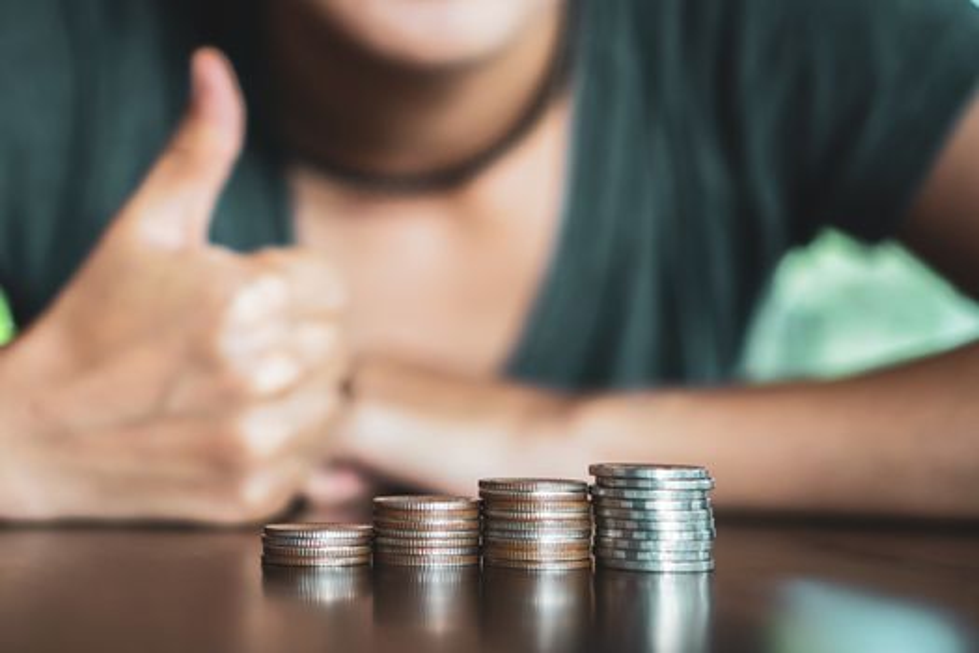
If you measured straight from the silver coin at 648,471 to the stack of coins at 653,517 with a ruler, what would you get?
1.0 cm
What's the camera's distance to the coin at 657,566?
a. 19.9 cm
b. 34.8 cm
b
The silver coin at 648,471 and the spot at 802,398: which one is nearer to the camera?
a. the silver coin at 648,471
b. the spot at 802,398
a
camera to the stack of coins at 653,517 distance pls
a. 16.9 cm
b. 71.8 cm
c. 34.9 cm
d. 8.2 cm
c
